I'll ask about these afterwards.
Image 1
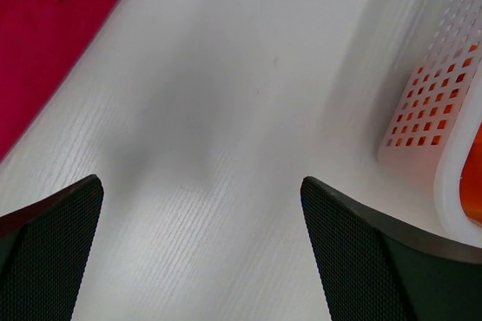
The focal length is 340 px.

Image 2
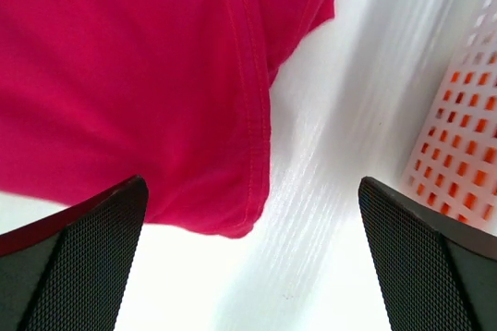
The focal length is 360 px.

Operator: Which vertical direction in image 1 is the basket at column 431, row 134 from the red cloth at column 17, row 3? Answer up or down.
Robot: down
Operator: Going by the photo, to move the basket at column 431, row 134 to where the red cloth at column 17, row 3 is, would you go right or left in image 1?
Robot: left
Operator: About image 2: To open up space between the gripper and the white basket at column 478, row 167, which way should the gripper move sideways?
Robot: left
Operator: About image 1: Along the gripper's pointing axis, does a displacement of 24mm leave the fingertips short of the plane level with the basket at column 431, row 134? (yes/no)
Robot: yes
